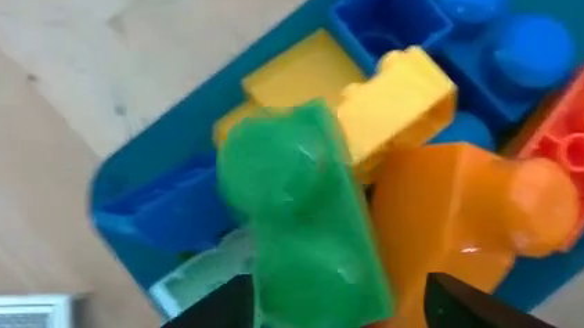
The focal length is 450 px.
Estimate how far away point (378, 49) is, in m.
0.161
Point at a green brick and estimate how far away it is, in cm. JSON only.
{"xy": [288, 184], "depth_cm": 11.4}
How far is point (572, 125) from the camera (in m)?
0.154
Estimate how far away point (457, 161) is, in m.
0.130
